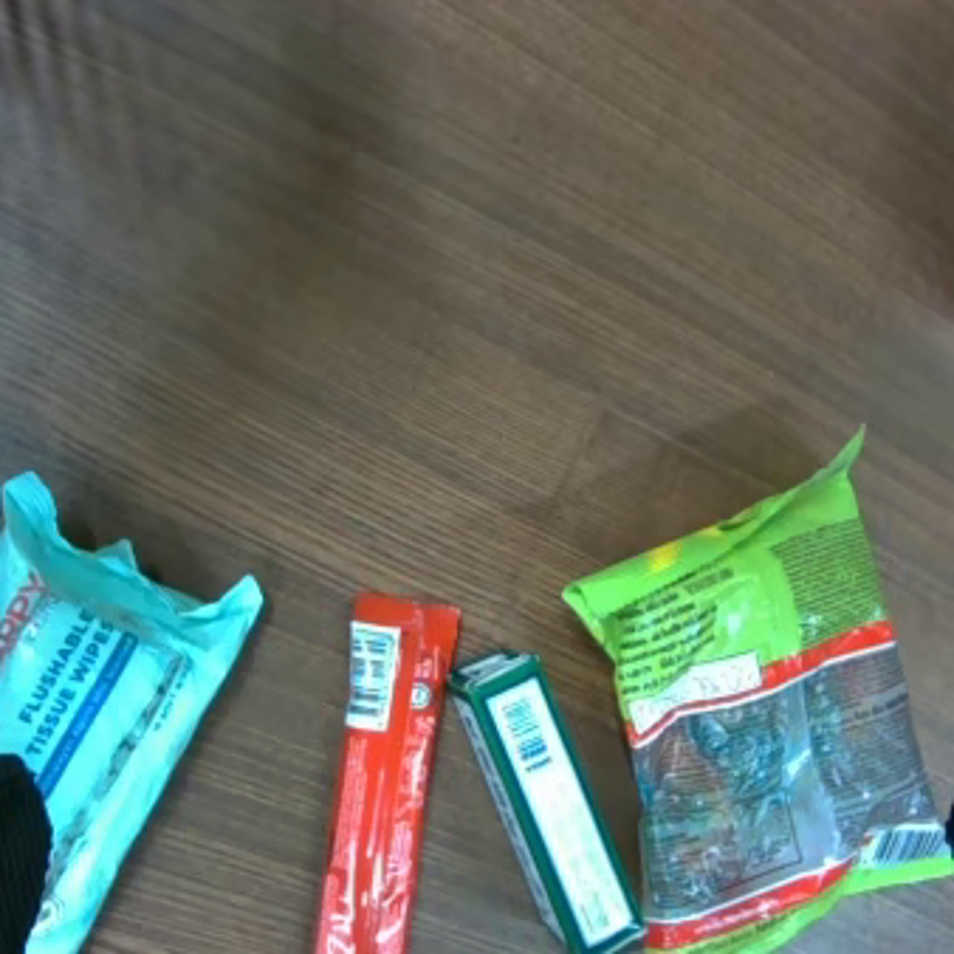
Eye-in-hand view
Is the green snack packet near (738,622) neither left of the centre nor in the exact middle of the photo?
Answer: yes
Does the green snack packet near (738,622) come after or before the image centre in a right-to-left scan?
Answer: before
